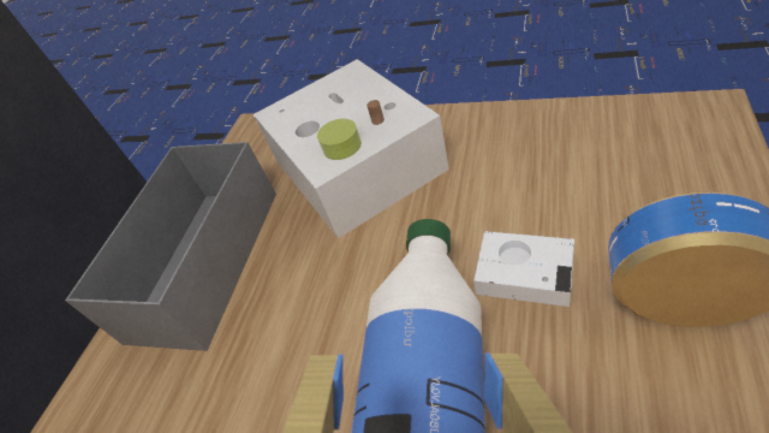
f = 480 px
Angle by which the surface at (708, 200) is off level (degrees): 3
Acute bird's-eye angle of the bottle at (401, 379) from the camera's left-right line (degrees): 84
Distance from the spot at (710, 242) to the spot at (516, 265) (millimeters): 123
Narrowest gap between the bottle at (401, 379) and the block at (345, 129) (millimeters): 64
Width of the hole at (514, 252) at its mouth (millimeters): 21
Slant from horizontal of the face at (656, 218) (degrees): 34
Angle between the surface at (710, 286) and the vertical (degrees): 0
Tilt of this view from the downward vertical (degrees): 44
